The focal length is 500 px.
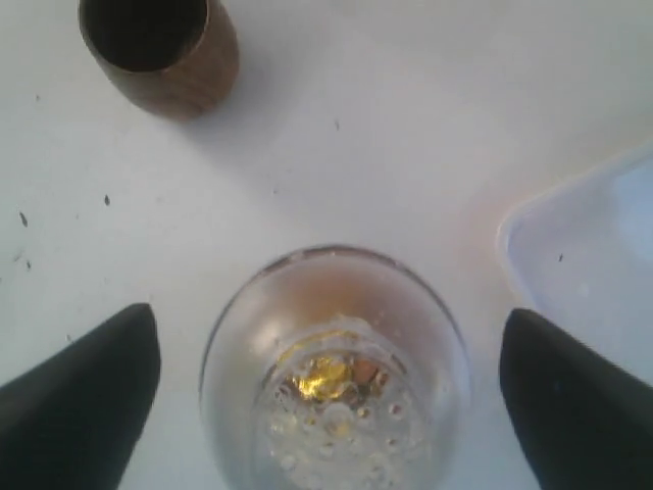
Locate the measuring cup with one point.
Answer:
(255, 347)

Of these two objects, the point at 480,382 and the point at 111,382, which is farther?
the point at 480,382

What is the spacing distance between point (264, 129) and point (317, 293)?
10.7 centimetres

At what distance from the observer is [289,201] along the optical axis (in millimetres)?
309

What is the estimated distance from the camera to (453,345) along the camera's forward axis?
0.30m

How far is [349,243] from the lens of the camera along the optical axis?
1.005 feet

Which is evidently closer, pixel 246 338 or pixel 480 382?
pixel 480 382

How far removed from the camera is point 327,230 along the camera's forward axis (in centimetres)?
30.7

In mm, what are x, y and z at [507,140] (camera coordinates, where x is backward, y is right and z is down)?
(-311, 112, -51)

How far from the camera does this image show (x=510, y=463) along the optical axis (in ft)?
0.33

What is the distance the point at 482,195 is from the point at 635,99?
0.11m

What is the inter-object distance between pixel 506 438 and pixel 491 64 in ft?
0.86

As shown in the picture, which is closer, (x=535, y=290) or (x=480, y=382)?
(x=480, y=382)

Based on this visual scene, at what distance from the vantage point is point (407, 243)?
1.003ft

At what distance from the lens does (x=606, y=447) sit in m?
0.07

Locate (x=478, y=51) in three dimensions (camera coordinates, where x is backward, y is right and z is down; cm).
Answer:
(-31.5, 9.5, -10.7)

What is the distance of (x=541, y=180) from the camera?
30.8 cm

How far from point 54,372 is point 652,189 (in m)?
0.33
